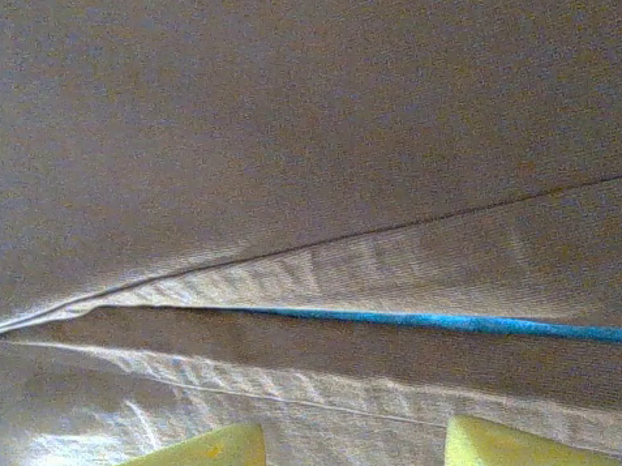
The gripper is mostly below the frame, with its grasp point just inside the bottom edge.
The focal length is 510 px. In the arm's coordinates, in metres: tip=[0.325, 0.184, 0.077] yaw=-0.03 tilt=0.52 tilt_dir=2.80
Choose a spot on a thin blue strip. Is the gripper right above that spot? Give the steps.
Thin blue strip: pixel (518, 326)
Spot straight below the gripper: (456, 319)
Offset right in the image: about 0.017 m
Offset up in the image: about 0.002 m
Image right, in the arm's axes = (cos(yaw), sin(yaw)) = (cos(-0.03), sin(-0.03)) = (1.000, -0.030)
Image up, in the arm's axes = (-sin(yaw), cos(yaw)) = (0.030, 1.000)
Move = offset right * image right + offset up * image up = 0.017 * (1.000, -0.030) + 0.002 * (0.030, 1.000) = (0.017, 0.001) m
Target = tip + move = (0.325, 0.184) + (0.017, 0.001) = (0.342, 0.185) m
Distance to move = sqrt(0.017^2 + 0.001^2) = 0.017 m
Lined up (within 0.02 m)? 0.017 < 0.02, so yes
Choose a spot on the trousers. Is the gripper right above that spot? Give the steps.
Trousers: pixel (322, 94)
Spot straight below the gripper: (456, 319)
Offset right in the image: about -0.041 m
Offset up in the image: about 0.063 m
Image right, in the arm's axes = (cos(yaw), sin(yaw)) = (cos(-0.03), sin(-0.03)) = (1.000, -0.030)
Image up, in the arm's axes = (-sin(yaw), cos(yaw)) = (0.030, 1.000)
Move = offset right * image right + offset up * image up = -0.041 * (1.000, -0.030) + 0.063 * (0.030, 1.000) = (-0.039, 0.064) m
Target = tip + move = (0.325, 0.184) + (-0.039, 0.064) = (0.286, 0.248) m
Distance to move = sqrt((-0.039)^2 + 0.064^2) = 0.075 m
Lined up (within 0.02 m)? 0.075 >= 0.02, so no
